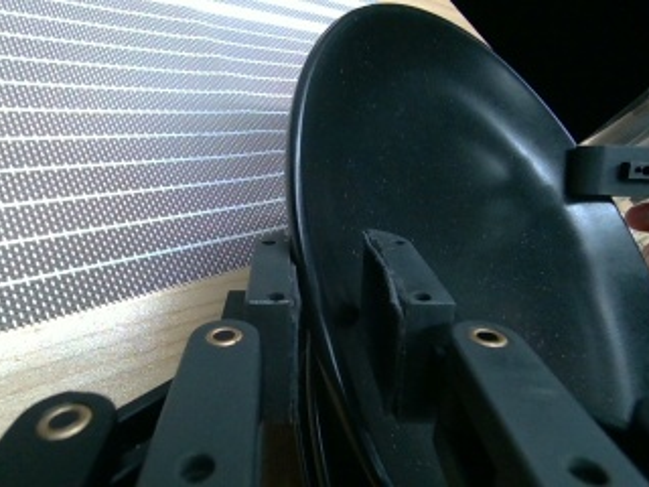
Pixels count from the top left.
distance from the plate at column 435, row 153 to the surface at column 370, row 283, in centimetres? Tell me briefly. Estimated: 11.3 cm.
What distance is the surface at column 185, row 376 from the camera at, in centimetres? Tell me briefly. Approximately 6.1 cm.
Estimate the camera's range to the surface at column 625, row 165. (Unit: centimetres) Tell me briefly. 21.6 cm.
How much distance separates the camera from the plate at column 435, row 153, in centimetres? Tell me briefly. It's 19.4 cm away.
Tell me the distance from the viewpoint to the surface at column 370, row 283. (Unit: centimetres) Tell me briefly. Looks like 9.8 cm.
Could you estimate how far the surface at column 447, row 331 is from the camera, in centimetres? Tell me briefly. Roughly 7.6 cm from the viewpoint.
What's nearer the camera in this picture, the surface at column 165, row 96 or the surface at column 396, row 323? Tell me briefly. The closer one is the surface at column 396, row 323.
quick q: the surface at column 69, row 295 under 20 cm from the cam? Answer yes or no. yes
